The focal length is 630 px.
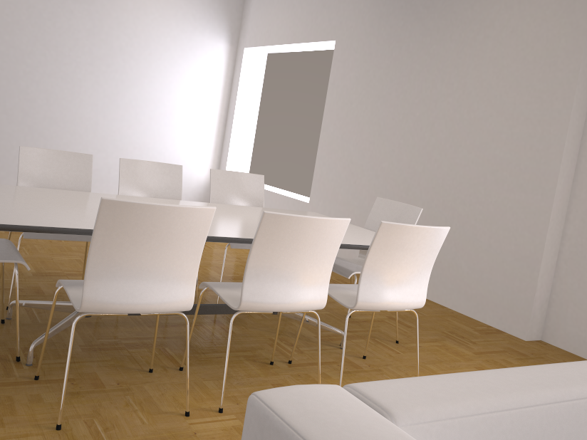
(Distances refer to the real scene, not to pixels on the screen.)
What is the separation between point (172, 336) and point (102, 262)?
1.37 m

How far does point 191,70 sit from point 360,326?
574 centimetres

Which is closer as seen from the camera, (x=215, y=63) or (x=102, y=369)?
(x=102, y=369)

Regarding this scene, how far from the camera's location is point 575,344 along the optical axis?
479 centimetres

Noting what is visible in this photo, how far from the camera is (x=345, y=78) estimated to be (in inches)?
279

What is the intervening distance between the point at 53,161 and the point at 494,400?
3.66 metres

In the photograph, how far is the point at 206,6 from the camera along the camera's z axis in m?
9.03

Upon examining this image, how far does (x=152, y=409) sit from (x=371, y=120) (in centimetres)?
454

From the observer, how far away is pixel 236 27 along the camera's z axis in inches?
368

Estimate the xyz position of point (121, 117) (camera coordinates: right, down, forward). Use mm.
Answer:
(-2398, -1425, 8705)

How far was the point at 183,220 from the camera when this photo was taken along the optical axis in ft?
8.24

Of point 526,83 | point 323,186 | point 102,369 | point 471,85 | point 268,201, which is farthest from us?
point 268,201

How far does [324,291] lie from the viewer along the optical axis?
307 cm

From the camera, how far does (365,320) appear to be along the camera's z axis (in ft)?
15.6

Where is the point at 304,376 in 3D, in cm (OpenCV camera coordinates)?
(6, 84, 344)

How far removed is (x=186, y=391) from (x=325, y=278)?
32.6 inches

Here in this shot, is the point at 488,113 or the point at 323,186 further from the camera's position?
the point at 323,186

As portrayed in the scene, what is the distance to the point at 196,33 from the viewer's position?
29.6 feet

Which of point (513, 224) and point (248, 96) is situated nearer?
point (513, 224)

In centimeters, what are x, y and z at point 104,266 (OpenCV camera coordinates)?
(-74, 18, 246)

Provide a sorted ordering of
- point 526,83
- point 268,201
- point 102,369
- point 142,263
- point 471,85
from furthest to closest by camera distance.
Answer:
point 268,201
point 471,85
point 526,83
point 102,369
point 142,263

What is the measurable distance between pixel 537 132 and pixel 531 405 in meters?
4.17

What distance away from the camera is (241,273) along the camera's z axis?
18.4 feet
